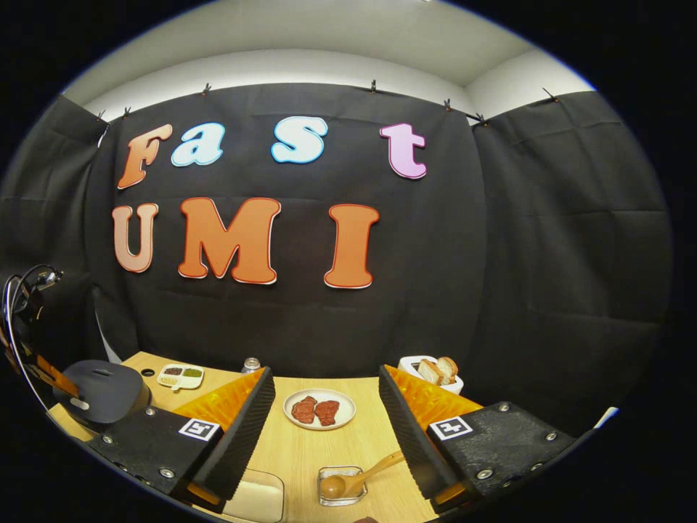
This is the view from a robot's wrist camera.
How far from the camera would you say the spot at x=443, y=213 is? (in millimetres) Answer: 803 mm
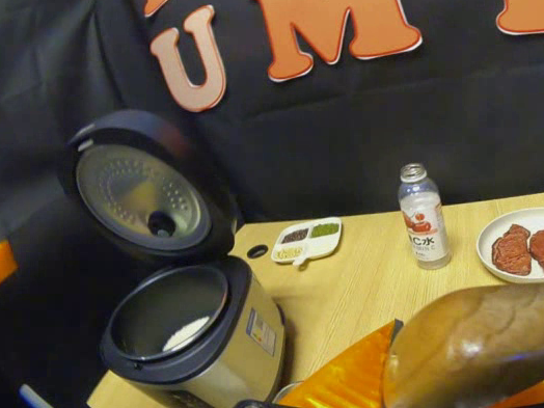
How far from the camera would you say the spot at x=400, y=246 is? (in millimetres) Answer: 587 mm
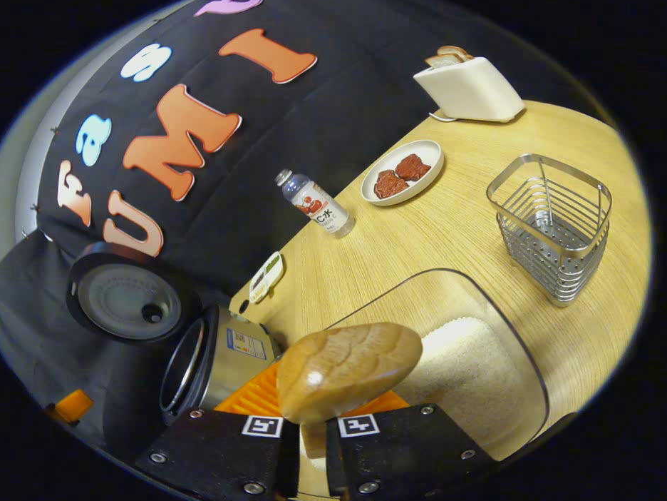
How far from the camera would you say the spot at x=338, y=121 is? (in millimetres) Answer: 549 mm
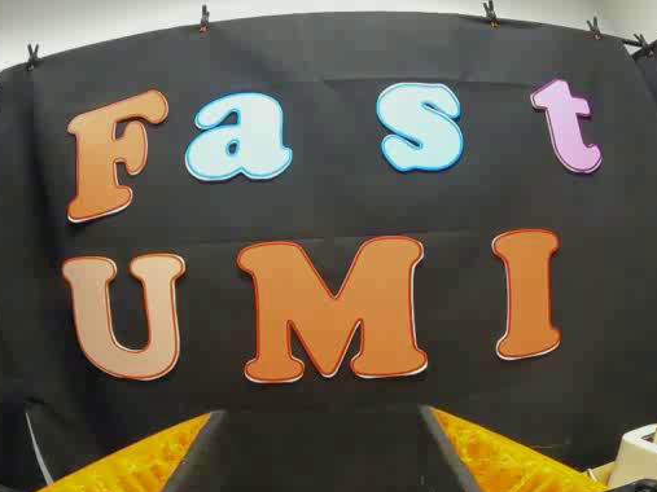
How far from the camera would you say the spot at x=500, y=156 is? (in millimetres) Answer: 798 mm
